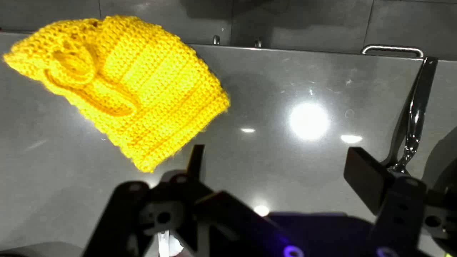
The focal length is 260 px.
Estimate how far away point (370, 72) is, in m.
0.347
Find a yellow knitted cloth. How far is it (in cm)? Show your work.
Pixel: (142, 85)
Opposite edges: (86, 118), (160, 26)
Size in the image = sqrt((160 - 86)^2 + (118 - 26)^2) = 118 px
True size ≈ 15.9 cm
Depth = focal length * true size / size in the image = 260 * 15.9 / 118 = 35.0 cm
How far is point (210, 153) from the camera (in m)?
0.396
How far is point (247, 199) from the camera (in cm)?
41.9
